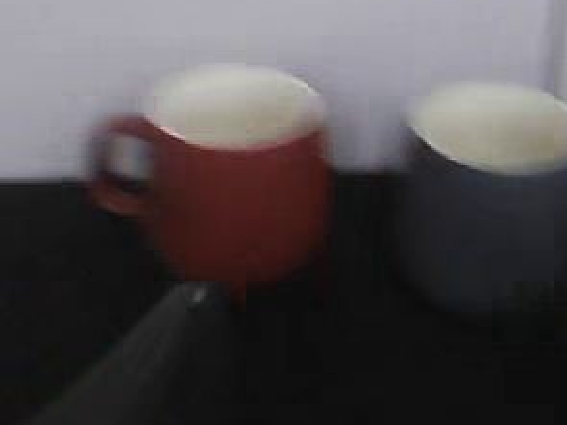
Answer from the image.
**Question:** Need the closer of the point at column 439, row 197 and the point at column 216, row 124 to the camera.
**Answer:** the point at column 439, row 197

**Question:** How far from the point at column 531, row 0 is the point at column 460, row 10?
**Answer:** about 4 centimetres

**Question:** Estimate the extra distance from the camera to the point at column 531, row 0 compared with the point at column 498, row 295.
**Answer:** about 8 centimetres

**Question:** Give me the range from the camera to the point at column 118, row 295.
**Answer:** about 43 centimetres

